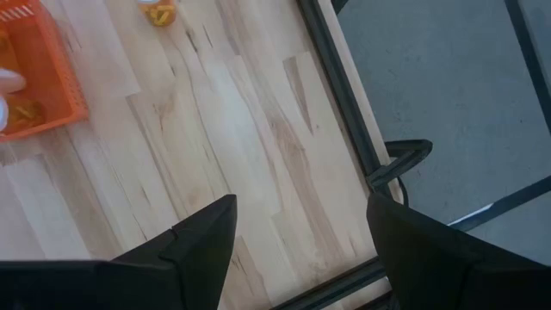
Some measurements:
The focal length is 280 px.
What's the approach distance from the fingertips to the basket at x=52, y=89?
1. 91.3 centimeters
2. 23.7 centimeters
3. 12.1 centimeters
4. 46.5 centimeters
2. 23.7 centimeters
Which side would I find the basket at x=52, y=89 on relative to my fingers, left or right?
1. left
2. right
1. left
